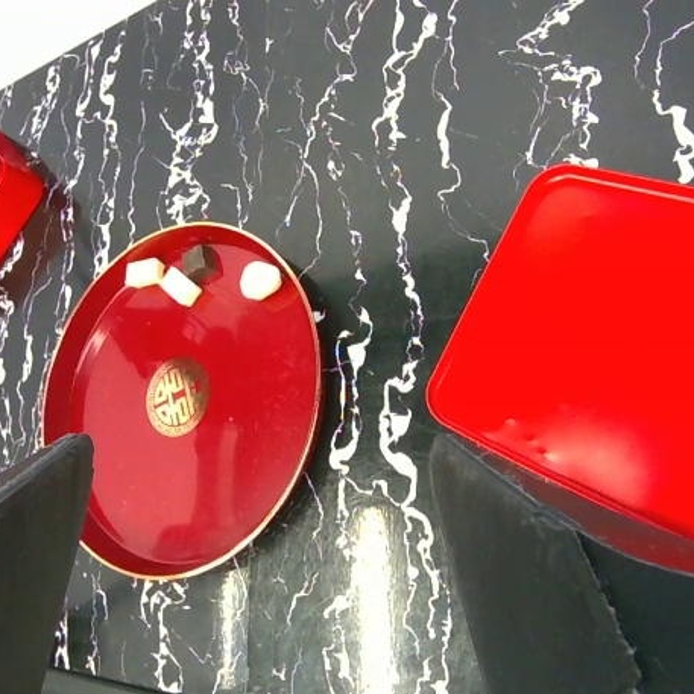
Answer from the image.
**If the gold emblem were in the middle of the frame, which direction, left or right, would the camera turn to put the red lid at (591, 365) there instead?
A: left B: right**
B: right

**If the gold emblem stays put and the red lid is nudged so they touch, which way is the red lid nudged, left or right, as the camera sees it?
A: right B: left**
B: left

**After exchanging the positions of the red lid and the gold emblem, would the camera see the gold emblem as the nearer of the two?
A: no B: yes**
B: yes

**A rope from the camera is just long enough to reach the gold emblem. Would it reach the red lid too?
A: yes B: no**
A: yes

